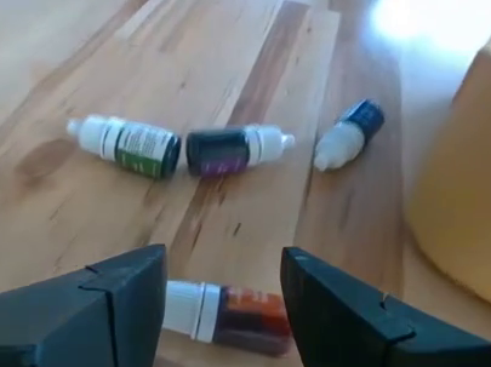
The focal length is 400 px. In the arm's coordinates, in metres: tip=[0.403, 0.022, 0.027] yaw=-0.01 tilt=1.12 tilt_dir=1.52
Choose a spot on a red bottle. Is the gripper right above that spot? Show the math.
Red bottle: pixel (229, 313)
Spot straight below the gripper: (219, 294)
Gap right in the picture ≈ 0.003 m
Gap up in the picture ≈ -0.006 m
Picture right, in the arm's axes = (cos(yaw), sin(yaw)) = (cos(-0.01), sin(-0.01)) = (1.000, -0.010)
Picture up, in the arm's axes = (-sin(yaw), cos(yaw)) = (0.010, 1.000)
Move = gap right × picture right + gap up × picture up = 0.003 × (1.000, -0.010) + (-0.006) × (0.010, 1.000) = (0.003, -0.006) m
Goal = tip + move = (0.403, 0.022) + (0.003, -0.006) = (0.406, 0.016) m
Length of the move = √(0.003² + (-0.006)²) = 0.007 m
Lined up (within 0.02 m)? 0.007 < 0.02, so yes
